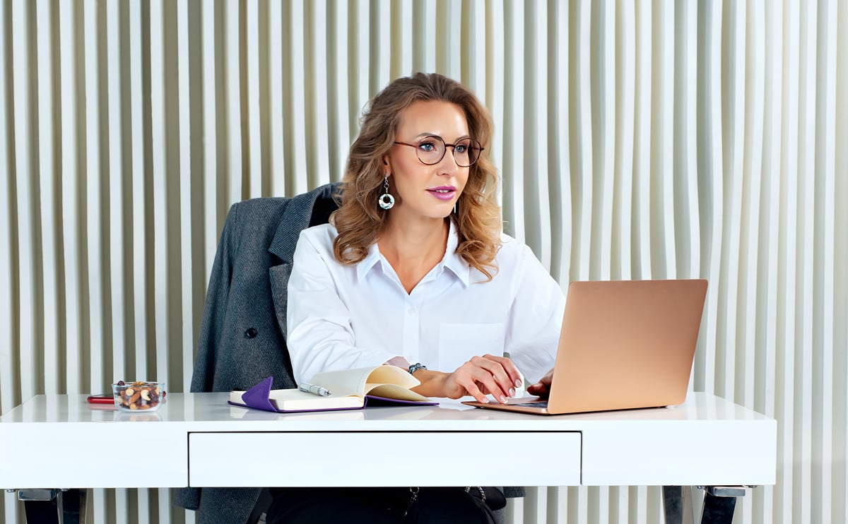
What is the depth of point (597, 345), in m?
3.230
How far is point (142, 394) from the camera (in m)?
3.254
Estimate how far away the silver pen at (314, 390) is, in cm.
339.4
